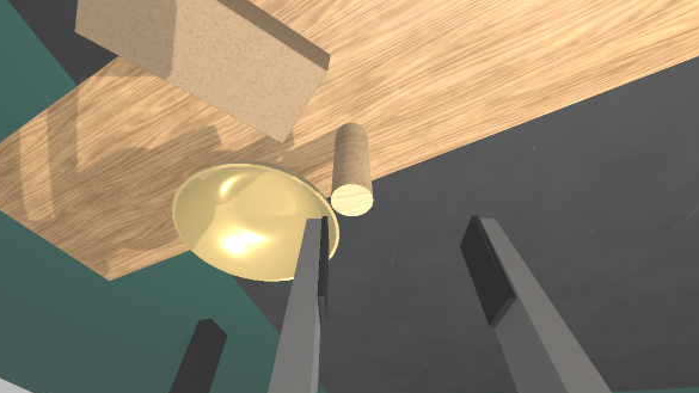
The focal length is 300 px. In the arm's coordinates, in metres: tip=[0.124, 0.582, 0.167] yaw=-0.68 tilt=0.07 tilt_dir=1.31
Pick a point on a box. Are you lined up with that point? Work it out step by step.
Box: at (192, 29)
Spot straight below the gripper: (371, 78)
Error right in the picture ≈ -0.114 m
Error up in the picture ≈ 0.045 m
Picture right, in the arm's axes = (cos(yaw), sin(yaw)) = (cos(-0.68), sin(-0.68)) = (0.778, -0.629)
Picture up, in the arm's axes = (-sin(yaw), cos(yaw)) = (0.629, 0.778)
Move = error right · picture right + error up · picture up = -0.114 · (0.778, -0.629) + 0.045 · (0.629, 0.778) = (-0.060, 0.107) m
Goal = tip + move = (0.124, 0.582) + (-0.060, 0.107) = (0.064, 0.689) m
Length of the move = √((-0.060)² + 0.107²) = 0.123 m
Lined up (within 0.02 m)? 0.123 ≥ 0.02, so no
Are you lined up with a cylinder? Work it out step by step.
Cylinder: at (351, 171)
Spot straight below the gripper: (371, 78)
Error right in the picture ≈ -0.015 m
Error up in the picture ≈ -0.039 m
Picture right, in the arm's axes = (cos(yaw), sin(yaw)) = (cos(-0.68), sin(-0.68)) = (0.778, -0.629)
Picture up, in the arm's axes = (-sin(yaw), cos(yaw)) = (0.629, 0.778)
Move = error right · picture right + error up · picture up = -0.015 · (0.778, -0.629) + (-0.039) · (0.629, 0.778) = (-0.036, -0.021) m
Goal = tip + move = (0.124, 0.582) + (-0.036, -0.021) = (0.088, 0.561) m
Length of the move = √((-0.036)² + (-0.021)²) = 0.042 m
Lined up (within 0.02 m)? 0.042 ≥ 0.02, so no
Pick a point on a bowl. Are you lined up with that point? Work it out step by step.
Bowl: at (250, 218)
Spot straight below the gripper: (371, 78)
Error right in the picture ≈ -0.124 m
Error up in the picture ≈ -0.153 m
Picture right, in the arm's axes = (cos(yaw), sin(yaw)) = (cos(-0.68), sin(-0.68)) = (0.778, -0.629)
Picture up, in the arm's axes = (-sin(yaw), cos(yaw)) = (0.629, 0.778)
Move = error right · picture right + error up · picture up = -0.124 · (0.778, -0.629) + (-0.153) · (0.629, 0.778) = (-0.193, -0.041) m
Goal = tip + move = (0.124, 0.582) + (-0.193, -0.041) = (-0.069, 0.541) m
Length of the move = √((-0.193)² + (-0.041)²) = 0.197 m
Lined up (within 0.02 m)? 0.197 ≥ 0.02, so no
